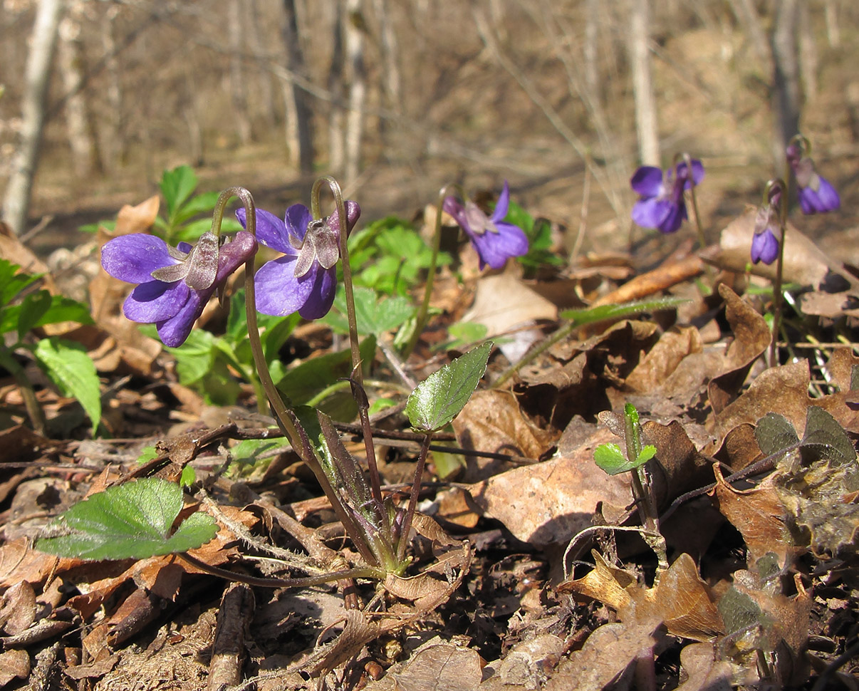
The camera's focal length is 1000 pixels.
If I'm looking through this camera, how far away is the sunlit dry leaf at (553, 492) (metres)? 0.167 m
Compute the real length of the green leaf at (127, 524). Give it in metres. 0.024 m
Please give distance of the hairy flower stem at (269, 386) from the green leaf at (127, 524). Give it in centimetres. 2.7 cm
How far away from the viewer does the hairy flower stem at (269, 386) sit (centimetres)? 14.3 cm
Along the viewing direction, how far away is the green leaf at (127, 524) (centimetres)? 13.6 cm
